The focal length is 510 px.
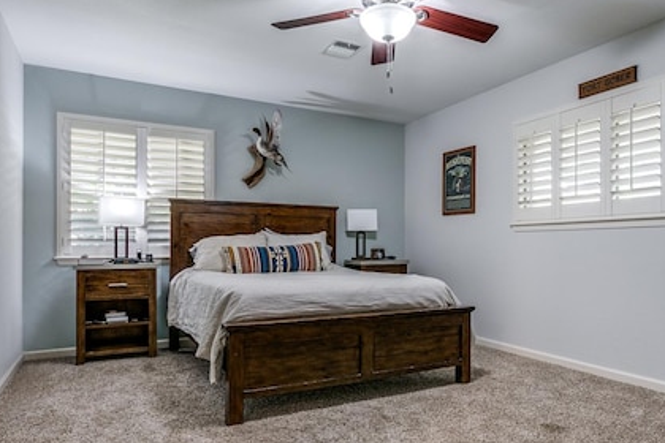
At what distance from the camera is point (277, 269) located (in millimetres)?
4617

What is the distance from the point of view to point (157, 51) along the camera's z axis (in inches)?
169

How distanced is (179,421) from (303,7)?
260cm

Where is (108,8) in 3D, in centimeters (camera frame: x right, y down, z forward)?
(-142, -137, 356)

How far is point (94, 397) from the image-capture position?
135 inches

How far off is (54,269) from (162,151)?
141 centimetres

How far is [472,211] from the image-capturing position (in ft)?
16.8

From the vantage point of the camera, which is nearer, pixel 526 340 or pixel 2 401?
pixel 2 401

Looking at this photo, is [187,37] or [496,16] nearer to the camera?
[496,16]

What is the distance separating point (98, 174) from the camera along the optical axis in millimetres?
4974

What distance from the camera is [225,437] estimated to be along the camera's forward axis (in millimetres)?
2653

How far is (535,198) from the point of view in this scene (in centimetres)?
431

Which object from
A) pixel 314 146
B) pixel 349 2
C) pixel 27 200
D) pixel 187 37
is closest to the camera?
pixel 349 2

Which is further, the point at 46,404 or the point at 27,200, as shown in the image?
the point at 27,200

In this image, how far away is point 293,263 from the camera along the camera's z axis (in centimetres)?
472

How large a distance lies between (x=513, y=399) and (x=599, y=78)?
2476 millimetres

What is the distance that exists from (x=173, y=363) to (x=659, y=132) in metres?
4.10

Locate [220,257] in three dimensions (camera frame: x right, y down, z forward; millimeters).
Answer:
(-958, 319, 4628)

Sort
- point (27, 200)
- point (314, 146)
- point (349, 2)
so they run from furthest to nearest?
point (314, 146) > point (27, 200) > point (349, 2)

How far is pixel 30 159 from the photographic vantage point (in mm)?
4768

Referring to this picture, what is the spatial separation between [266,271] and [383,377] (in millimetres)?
1661

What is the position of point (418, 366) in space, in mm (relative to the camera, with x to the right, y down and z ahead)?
(592, 987, 3395)

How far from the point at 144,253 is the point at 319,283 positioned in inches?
92.4
